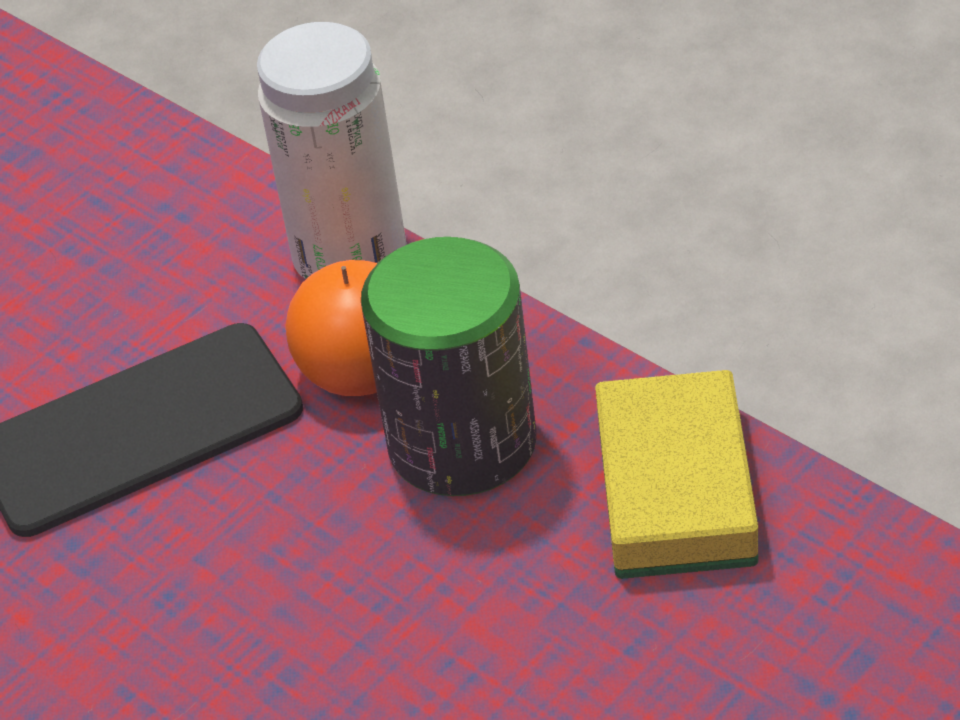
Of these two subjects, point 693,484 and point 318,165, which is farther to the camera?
point 318,165

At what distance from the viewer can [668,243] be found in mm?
2180

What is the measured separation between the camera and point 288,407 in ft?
3.88

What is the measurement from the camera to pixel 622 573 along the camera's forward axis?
3.583 ft

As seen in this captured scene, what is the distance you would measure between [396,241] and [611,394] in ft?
0.55

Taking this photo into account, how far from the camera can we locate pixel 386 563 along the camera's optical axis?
111.6 centimetres

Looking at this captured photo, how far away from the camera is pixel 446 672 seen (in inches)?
42.05

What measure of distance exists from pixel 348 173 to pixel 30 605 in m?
0.27

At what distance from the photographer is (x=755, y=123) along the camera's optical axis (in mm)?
2286

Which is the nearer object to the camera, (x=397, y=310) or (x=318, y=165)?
(x=397, y=310)

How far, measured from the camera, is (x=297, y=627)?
1.09m

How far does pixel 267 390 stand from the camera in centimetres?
119.1

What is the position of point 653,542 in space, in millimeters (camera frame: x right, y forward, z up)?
(79, 1077, -83)

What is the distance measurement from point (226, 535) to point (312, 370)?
93 mm

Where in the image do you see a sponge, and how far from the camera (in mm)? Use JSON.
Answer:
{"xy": [676, 475], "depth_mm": 1100}

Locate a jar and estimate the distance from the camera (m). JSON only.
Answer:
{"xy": [329, 146], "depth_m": 1.170}

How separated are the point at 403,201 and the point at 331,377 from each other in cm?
110.6

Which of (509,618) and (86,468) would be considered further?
(86,468)

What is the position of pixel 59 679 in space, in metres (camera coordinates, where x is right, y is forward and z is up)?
(-0.194, 1.086, -0.147)
